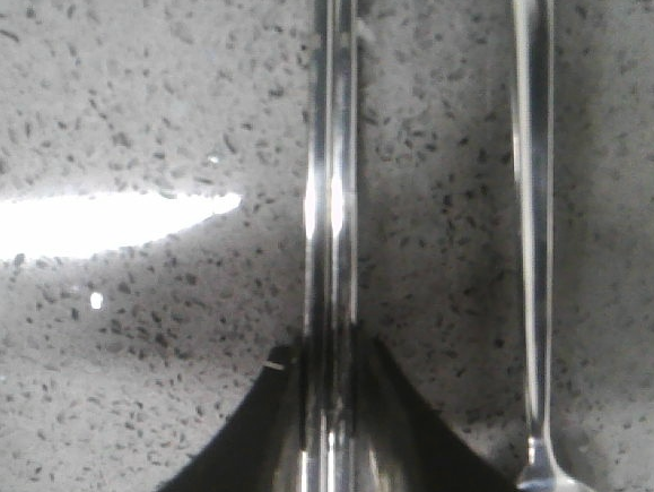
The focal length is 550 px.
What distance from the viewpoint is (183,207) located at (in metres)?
0.11

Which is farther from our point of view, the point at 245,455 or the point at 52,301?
the point at 52,301

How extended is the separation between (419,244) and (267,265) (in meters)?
0.03

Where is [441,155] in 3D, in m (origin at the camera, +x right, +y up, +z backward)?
(0.023, 0.018, -0.112)

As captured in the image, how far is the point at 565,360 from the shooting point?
0.13 meters

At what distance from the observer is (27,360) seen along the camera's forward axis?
0.12 metres

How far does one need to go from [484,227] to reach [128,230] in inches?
2.90

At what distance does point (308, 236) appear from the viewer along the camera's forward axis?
115mm

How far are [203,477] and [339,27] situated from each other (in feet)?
0.26

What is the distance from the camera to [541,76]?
0.11m

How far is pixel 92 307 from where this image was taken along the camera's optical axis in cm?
11.9

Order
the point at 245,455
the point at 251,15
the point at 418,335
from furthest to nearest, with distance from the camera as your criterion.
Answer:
the point at 418,335 → the point at 251,15 → the point at 245,455

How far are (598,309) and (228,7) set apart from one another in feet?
0.32

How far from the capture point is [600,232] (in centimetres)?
11.8

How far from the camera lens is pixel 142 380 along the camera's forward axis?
0.410 ft

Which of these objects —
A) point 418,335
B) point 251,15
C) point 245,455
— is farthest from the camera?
point 418,335

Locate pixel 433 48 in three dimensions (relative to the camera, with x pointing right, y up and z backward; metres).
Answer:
(0.020, 0.038, -0.106)

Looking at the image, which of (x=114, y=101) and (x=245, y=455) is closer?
(x=245, y=455)

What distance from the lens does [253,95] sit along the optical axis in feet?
0.35

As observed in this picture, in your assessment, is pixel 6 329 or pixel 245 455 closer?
pixel 245 455

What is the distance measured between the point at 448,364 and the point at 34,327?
0.09 metres

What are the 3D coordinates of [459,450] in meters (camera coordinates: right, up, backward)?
(0.018, -0.027, -0.076)

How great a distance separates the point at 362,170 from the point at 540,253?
41mm
